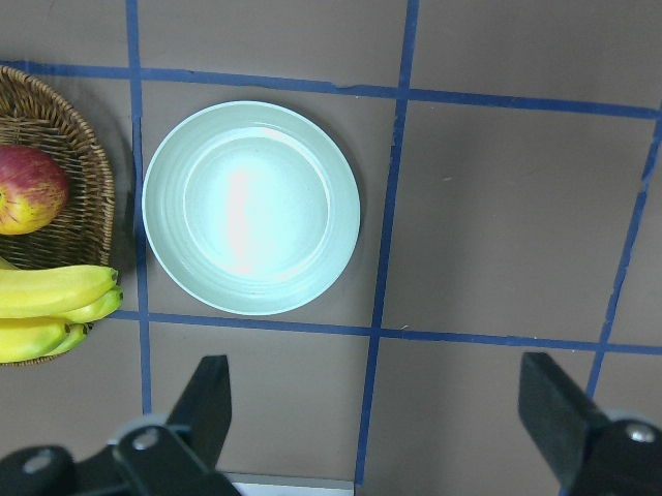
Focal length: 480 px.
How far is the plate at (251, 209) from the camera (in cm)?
43.6
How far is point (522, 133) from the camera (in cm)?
44.3
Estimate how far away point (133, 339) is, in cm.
50.3
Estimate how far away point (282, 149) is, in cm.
43.7
